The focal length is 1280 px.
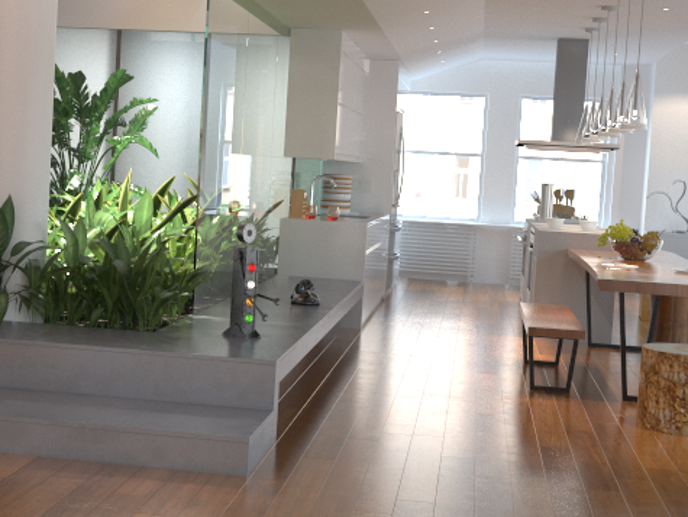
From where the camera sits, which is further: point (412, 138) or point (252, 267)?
point (412, 138)

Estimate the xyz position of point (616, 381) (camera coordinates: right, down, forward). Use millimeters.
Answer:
(1672, 759, 8075)

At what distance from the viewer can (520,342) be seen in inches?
381

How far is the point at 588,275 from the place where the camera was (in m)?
9.65

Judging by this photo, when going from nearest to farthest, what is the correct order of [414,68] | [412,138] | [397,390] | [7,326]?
[7,326]
[397,390]
[414,68]
[412,138]

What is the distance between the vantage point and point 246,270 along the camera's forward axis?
621 cm

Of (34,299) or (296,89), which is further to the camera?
(296,89)

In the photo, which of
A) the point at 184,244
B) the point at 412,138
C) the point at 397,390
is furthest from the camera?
the point at 412,138

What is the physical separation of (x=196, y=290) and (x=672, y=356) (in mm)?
2524

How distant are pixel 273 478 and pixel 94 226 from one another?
225 centimetres

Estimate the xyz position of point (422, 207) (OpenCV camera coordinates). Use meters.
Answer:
(0.90, -0.59, 14.98)

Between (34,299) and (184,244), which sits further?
(184,244)

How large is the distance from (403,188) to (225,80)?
690 cm

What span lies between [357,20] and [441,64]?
4.69 metres

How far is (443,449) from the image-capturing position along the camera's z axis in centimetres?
575

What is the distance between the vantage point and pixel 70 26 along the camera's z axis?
10.6 m

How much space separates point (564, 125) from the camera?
1204cm

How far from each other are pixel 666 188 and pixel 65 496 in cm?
1063

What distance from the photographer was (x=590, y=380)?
8.07 m

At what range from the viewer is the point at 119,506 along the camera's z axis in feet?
14.6

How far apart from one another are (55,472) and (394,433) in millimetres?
1778

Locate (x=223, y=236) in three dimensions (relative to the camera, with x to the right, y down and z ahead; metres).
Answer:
(-0.73, -0.13, 7.75)

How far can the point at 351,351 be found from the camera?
341 inches
